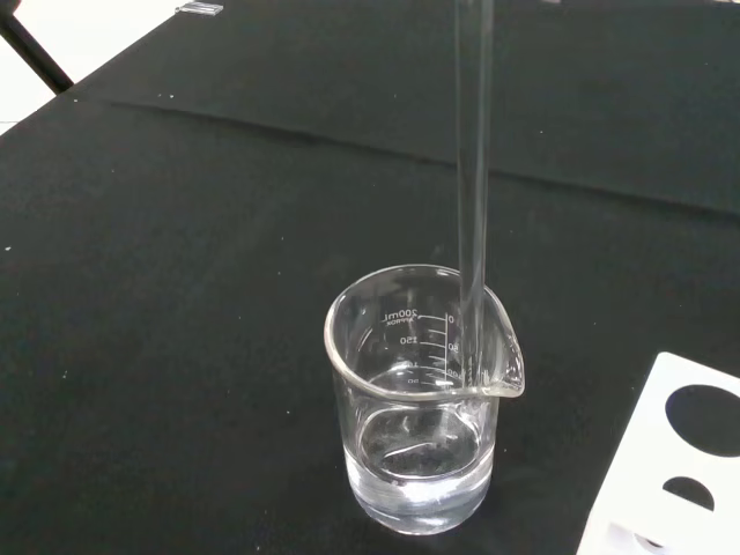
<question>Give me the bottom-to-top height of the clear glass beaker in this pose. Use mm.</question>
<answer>95 millimetres</answer>
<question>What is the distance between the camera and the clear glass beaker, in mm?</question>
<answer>279 millimetres</answer>
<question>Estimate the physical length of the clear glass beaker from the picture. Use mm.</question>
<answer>110 millimetres</answer>
